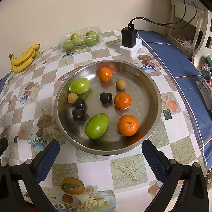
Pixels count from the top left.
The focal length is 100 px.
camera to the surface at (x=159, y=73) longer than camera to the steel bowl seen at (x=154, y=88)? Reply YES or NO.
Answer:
YES
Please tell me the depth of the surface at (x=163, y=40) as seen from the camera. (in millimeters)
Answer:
375
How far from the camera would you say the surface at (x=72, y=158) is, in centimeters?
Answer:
17.6
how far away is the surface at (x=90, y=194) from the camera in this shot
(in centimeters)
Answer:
13.0
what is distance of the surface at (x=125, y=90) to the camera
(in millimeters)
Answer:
239
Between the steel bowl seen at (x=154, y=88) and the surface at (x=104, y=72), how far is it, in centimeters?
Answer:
12.4
